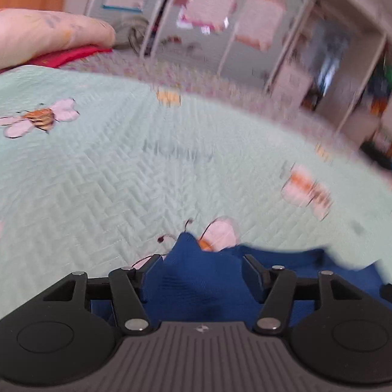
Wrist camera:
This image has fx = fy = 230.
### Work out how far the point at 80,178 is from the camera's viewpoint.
25.6 cm

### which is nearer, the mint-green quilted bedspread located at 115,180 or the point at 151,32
the mint-green quilted bedspread located at 115,180

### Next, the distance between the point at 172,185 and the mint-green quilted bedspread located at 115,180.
7.9 cm

